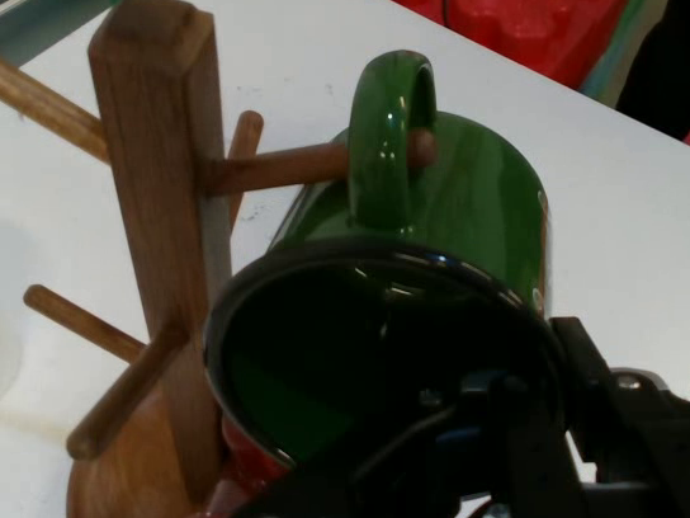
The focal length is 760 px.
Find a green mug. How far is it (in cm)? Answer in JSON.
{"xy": [390, 257], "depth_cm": 14.4}
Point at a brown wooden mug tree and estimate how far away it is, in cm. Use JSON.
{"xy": [145, 447], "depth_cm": 41.5}
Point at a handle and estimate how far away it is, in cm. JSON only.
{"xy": [393, 102], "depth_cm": 15.1}
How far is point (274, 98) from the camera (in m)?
0.620
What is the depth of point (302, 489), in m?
0.114
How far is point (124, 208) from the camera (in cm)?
20.3
